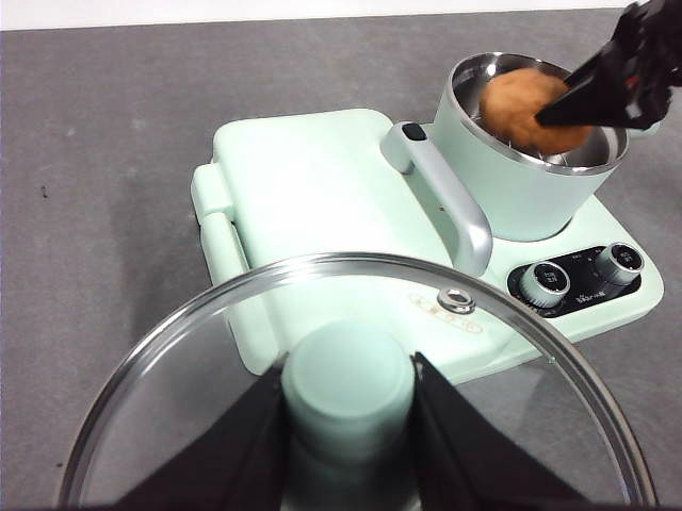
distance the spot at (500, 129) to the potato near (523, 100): 29 mm
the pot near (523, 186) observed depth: 376 mm
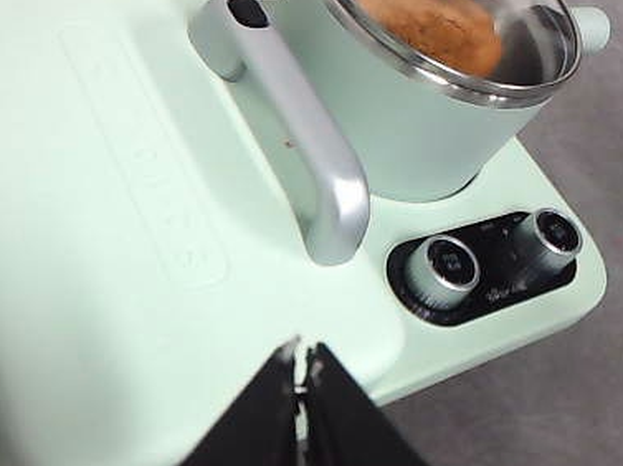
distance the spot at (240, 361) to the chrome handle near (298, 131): 99 mm
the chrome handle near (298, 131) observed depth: 316 mm
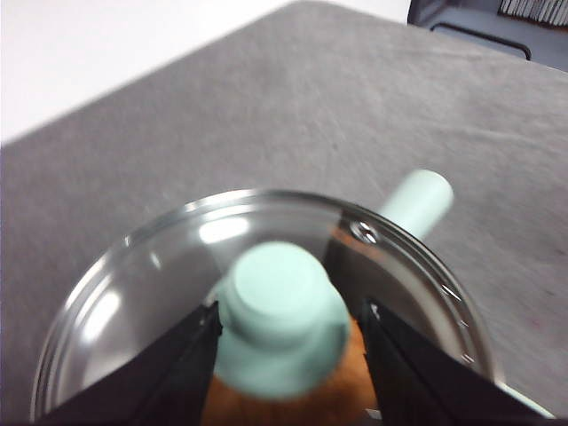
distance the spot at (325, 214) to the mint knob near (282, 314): 98 mm
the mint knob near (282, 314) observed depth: 109 mm
